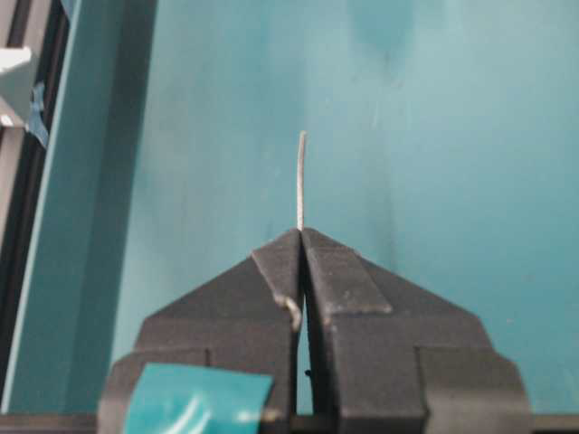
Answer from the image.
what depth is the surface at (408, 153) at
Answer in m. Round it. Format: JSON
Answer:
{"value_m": 0.24}
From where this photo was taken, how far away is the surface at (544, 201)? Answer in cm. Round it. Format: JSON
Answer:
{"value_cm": 23}
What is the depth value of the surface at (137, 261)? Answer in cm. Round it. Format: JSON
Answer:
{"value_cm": 22}
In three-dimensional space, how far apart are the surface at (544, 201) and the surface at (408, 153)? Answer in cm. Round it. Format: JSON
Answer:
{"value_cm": 6}
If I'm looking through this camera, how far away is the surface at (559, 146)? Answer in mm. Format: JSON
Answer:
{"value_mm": 238}
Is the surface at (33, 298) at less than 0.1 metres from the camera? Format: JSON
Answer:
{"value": false}
